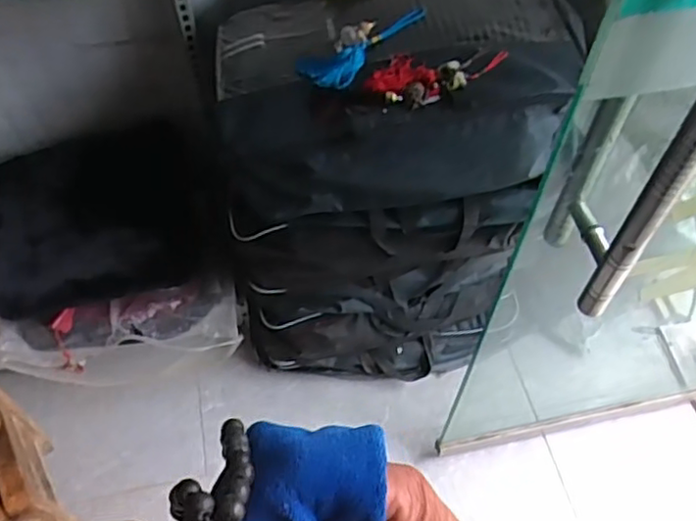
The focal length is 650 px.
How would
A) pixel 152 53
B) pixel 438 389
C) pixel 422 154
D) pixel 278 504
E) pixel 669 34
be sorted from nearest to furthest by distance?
pixel 278 504 → pixel 669 34 → pixel 422 154 → pixel 152 53 → pixel 438 389

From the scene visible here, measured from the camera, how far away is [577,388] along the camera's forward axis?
1.66 meters

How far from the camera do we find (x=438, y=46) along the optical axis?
1.13m

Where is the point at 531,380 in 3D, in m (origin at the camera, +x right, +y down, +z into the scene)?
(0.475, 0.310, 1.675)

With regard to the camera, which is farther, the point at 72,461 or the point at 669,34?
the point at 72,461

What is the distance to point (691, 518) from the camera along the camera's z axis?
1.64 meters

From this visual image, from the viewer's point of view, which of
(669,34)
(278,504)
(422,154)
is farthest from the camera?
(422,154)

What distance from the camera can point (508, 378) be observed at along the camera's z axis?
1.66 metres

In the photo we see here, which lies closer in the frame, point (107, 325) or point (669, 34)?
point (669, 34)

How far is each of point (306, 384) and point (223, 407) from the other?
216 millimetres

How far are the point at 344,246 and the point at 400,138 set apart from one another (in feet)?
0.94

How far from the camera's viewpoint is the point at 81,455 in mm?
1677

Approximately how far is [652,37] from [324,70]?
0.63m

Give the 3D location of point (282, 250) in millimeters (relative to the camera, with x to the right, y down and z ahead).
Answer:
(-134, -21, 1333)

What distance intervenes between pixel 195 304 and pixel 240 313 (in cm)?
17.5

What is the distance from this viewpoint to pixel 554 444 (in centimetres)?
161.2

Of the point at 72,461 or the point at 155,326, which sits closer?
the point at 155,326

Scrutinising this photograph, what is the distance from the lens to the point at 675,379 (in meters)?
1.71

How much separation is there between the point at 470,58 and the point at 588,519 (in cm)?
116.8

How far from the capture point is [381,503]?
237 mm

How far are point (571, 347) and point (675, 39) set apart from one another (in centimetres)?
122.3

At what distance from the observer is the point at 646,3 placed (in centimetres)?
55.0

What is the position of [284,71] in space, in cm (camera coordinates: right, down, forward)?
(-11.6, -34.7, 119.3)
